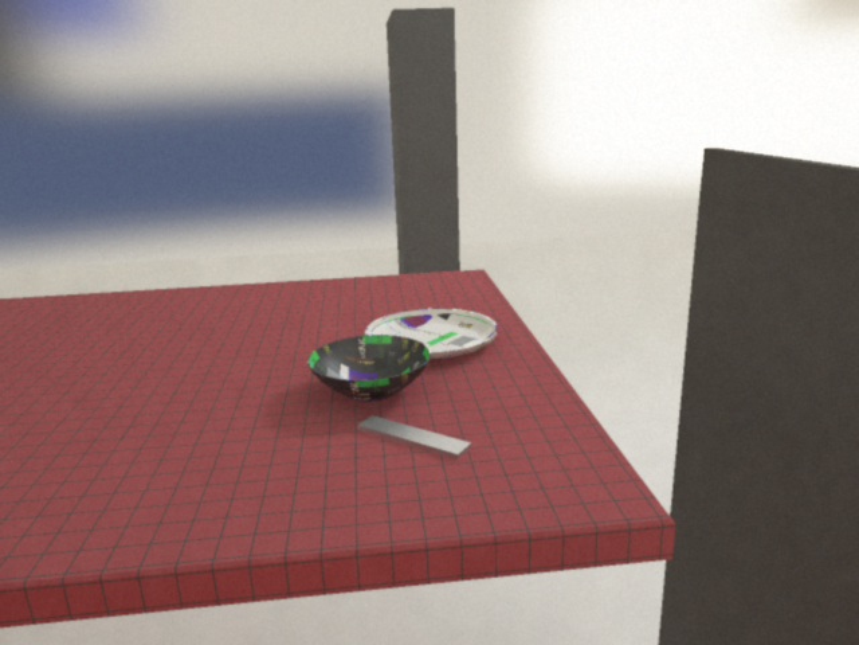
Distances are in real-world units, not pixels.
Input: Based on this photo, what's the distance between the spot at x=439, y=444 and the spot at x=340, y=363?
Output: 6 in
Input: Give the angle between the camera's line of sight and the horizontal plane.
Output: 19 degrees
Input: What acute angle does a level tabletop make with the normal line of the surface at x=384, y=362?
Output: 48 degrees
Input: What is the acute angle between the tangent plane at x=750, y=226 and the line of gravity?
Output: 0 degrees
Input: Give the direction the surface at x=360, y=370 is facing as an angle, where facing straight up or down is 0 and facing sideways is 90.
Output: 38 degrees
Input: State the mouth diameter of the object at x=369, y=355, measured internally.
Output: 4 in
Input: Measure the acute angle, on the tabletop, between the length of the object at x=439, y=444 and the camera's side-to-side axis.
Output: 33 degrees
